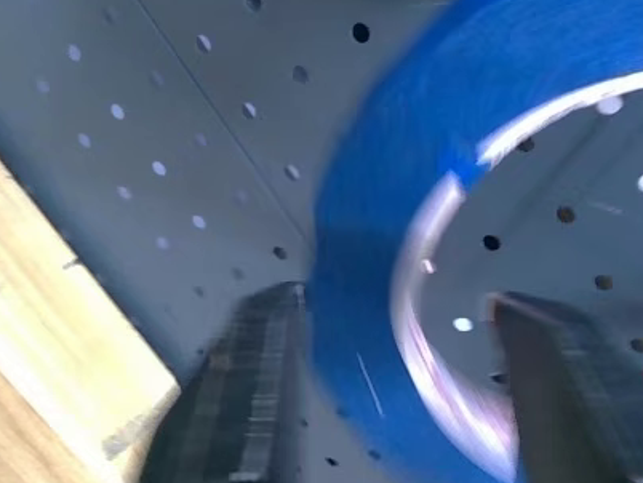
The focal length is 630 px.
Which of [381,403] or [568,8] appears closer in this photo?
[568,8]

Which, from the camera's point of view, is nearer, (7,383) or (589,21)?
(589,21)

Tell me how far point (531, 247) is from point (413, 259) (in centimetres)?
8.6

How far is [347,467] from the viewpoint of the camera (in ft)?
0.942

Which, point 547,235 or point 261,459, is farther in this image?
point 547,235

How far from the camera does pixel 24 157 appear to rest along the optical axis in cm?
26.2

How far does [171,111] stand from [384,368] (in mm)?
132

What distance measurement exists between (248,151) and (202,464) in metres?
0.162

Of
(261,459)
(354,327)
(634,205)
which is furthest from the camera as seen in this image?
(634,205)

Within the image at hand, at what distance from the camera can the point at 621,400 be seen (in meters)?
0.069

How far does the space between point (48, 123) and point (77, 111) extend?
18 mm

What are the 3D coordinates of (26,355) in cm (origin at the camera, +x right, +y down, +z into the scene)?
(-11.6, 4.5, 25.4)

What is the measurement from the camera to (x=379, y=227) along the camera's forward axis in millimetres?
117

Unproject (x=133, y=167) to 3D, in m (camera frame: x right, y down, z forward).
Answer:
(-0.070, -0.028, 0.242)

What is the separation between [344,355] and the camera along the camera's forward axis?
130 mm

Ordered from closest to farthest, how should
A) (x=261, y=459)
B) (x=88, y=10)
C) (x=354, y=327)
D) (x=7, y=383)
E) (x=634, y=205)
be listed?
(x=261, y=459), (x=354, y=327), (x=634, y=205), (x=88, y=10), (x=7, y=383)

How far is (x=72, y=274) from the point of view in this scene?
0.917ft

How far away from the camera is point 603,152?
16.8cm

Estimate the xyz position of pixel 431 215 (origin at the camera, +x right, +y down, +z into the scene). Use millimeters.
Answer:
(20, -5, 116)

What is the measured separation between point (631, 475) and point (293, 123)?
0.523ft

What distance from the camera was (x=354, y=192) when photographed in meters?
0.118

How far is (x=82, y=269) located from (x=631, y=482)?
0.855ft

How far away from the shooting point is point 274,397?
7.1 centimetres
